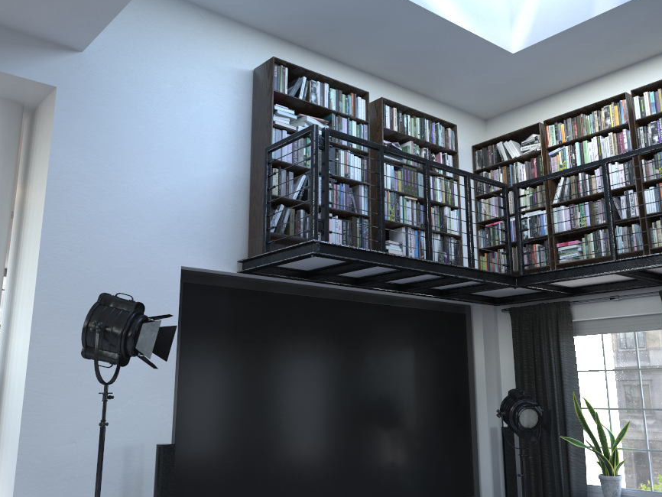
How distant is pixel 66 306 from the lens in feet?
14.2

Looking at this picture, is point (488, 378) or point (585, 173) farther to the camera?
point (488, 378)

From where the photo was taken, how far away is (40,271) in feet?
14.0

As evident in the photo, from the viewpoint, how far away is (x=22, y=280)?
4483mm

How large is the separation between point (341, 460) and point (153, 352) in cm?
234

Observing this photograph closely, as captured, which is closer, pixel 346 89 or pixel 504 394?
pixel 346 89

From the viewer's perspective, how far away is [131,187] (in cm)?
474

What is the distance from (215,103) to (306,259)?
1439 mm

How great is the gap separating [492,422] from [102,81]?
4785 mm

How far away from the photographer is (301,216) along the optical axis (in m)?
5.32

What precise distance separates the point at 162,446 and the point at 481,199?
4.26m

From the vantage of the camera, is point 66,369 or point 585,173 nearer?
point 66,369

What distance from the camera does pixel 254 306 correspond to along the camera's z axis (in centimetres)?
537

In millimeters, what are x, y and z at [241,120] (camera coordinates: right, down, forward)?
(-723, -1031, 5430)

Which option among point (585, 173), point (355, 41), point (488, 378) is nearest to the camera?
point (355, 41)

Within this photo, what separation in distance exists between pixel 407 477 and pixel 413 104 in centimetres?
358

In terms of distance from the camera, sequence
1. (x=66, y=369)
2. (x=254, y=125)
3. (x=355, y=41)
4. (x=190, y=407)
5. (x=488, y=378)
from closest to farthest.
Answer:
(x=66, y=369) < (x=190, y=407) < (x=254, y=125) < (x=355, y=41) < (x=488, y=378)

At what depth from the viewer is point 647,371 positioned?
5.96 m

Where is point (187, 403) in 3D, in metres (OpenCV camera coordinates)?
(-1.02, 1.10, 4.88)

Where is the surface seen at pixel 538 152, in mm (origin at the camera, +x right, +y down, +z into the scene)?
(2059, -952, 6663)

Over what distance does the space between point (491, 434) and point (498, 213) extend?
2213 mm

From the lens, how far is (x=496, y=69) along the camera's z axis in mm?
6384

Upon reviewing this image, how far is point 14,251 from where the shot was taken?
187 inches
